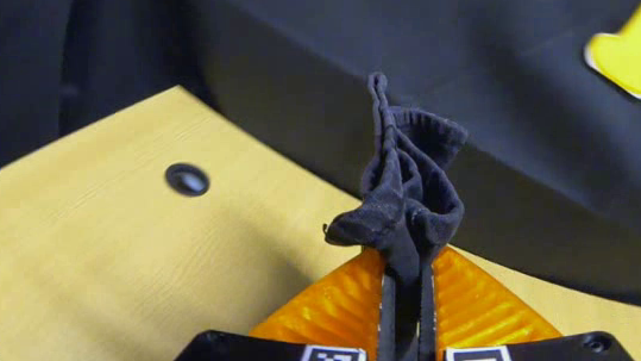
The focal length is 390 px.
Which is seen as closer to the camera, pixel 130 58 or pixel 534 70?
pixel 534 70

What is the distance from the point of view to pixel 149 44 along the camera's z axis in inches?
21.71

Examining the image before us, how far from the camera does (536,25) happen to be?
33.8 centimetres

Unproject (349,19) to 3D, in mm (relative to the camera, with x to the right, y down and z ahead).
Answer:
(28, -212, 409)

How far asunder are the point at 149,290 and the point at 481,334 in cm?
31.9

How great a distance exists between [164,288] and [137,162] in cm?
18.2

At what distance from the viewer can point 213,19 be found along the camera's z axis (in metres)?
0.466

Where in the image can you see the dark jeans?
(402,180)

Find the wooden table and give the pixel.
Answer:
[75, 251]

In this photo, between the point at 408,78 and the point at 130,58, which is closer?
the point at 408,78

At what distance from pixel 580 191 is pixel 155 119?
0.581 metres

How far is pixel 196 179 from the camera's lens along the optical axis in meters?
0.453

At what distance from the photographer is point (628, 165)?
365mm

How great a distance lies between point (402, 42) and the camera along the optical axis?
0.406 meters

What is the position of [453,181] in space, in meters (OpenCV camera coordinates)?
(0.173, 0.006, 0.480)

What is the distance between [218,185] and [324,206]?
0.144m

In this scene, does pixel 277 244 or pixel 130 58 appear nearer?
pixel 277 244

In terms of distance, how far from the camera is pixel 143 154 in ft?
1.452

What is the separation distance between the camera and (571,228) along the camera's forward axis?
445 millimetres
